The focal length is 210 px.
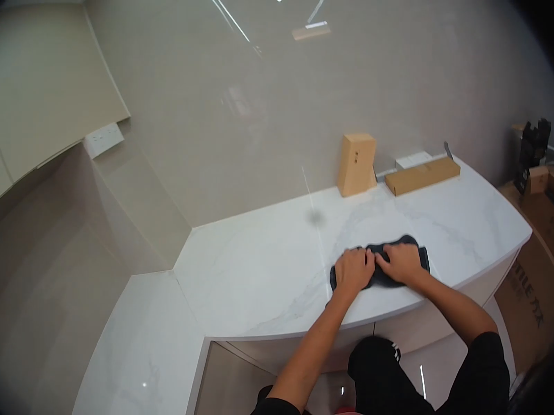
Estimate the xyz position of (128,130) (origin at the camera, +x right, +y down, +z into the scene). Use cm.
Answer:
(-63.7, -34.3, 72.0)

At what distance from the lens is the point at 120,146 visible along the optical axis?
0.642 meters

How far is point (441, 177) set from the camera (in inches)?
24.39

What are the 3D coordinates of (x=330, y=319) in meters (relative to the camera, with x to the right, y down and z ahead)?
(0.116, 0.232, 0.390)

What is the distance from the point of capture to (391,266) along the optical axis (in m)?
0.454

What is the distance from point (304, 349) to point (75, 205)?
3.382 feet

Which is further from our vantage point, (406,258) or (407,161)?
(407,161)

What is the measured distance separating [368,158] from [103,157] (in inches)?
38.53

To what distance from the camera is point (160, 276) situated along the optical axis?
31.32 inches

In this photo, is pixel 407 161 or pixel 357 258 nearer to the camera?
pixel 357 258

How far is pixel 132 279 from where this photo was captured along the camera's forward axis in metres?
0.828

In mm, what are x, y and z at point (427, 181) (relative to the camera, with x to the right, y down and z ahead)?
(558, -95, 639)

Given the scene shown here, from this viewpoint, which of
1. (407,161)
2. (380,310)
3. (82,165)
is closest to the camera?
(380,310)

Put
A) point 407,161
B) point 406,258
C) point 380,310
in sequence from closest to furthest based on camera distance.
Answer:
point 380,310 < point 406,258 < point 407,161

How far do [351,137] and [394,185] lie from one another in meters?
0.233

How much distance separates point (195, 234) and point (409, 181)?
0.978 meters

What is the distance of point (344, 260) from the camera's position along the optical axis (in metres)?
0.509

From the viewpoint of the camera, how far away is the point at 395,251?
46.9cm

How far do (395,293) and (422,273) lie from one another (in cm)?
7.9

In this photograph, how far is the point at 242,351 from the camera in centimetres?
60.5

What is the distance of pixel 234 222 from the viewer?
3.198 ft

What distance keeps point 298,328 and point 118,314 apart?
0.754 meters

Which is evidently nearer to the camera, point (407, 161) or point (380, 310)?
point (380, 310)
